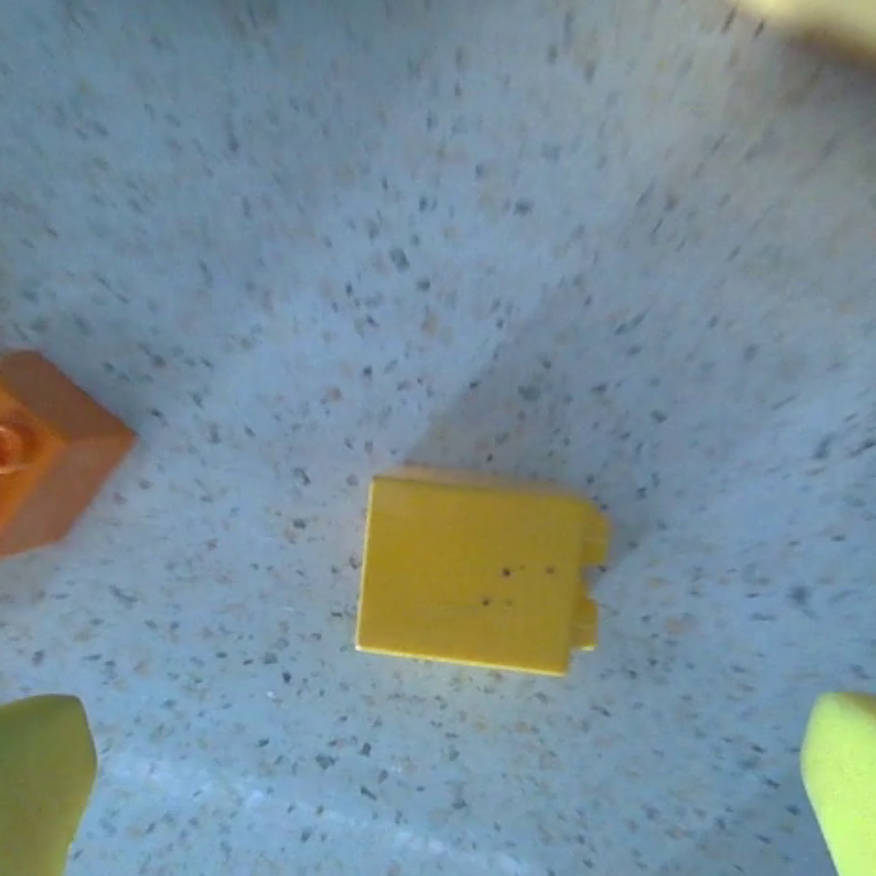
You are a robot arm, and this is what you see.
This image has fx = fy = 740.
Along the gripper's pointing direction, would the single yellow brick near (480, 574) lie beyond a 8 centimeters advance? No.
For this frame, decide whether the end effector is aligned with the single yellow brick near (480, 574) to within 2 centimeters. Yes.
